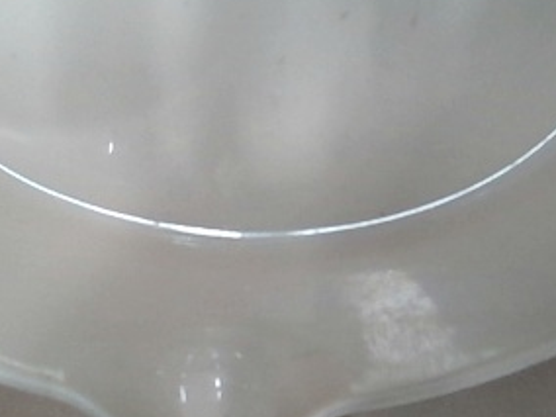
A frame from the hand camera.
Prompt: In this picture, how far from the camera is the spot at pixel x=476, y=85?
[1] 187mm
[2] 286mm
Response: 1

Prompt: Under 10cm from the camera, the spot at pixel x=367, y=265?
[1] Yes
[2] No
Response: 2

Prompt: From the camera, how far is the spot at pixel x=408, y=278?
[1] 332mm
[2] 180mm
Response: 2

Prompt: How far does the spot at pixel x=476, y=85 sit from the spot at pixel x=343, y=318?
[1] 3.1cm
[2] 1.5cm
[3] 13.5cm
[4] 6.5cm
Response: 4

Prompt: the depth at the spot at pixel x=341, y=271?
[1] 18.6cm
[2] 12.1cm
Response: 1

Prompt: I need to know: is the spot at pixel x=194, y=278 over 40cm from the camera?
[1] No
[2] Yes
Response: 1

